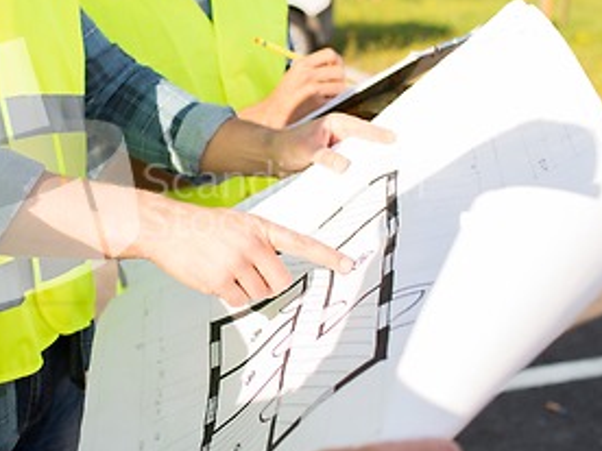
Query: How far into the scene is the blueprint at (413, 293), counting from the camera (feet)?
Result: 5.3 feet
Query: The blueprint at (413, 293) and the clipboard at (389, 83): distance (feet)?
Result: 1.8 feet
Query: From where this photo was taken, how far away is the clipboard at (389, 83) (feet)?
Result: 6.9 feet
